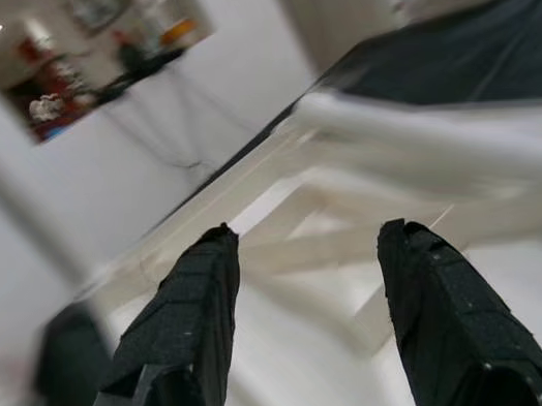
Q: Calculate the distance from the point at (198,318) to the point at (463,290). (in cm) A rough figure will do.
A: 4 cm
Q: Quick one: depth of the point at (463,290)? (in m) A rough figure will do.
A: 0.07 m
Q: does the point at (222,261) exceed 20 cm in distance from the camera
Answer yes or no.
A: No
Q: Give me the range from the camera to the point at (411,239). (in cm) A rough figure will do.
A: 9 cm
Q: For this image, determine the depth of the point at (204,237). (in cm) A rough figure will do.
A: 10 cm
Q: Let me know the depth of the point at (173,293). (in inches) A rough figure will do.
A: 3 in
